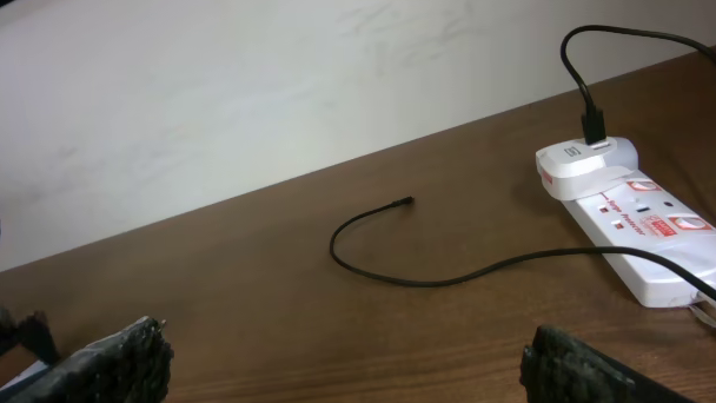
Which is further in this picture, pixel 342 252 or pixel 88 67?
pixel 88 67

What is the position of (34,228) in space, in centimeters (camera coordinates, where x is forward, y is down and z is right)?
(71.9, 5.1, -62.5)

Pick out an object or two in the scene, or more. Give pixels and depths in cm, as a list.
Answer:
- black plug (594, 123): 31.9 cm
- pale wall (212, 96): 58.3 cm

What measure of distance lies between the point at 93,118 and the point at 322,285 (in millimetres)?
500

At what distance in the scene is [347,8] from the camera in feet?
1.703

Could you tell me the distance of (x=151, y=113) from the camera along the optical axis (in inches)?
23.60

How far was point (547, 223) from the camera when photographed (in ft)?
1.162

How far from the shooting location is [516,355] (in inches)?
10.14

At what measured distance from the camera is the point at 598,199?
316 mm

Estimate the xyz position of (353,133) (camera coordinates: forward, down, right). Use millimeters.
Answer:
(611, -108, -7)

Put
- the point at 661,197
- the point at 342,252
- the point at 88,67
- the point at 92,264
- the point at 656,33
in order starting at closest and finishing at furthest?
the point at 661,197 → the point at 342,252 → the point at 656,33 → the point at 88,67 → the point at 92,264

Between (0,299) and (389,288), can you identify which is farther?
(0,299)

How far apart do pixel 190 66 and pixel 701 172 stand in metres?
0.621

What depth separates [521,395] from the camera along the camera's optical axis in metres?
0.236

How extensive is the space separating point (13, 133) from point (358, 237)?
2.053 feet

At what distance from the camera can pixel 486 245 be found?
0.355 m

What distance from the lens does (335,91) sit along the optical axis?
1.892 ft

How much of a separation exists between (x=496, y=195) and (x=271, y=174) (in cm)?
38.2
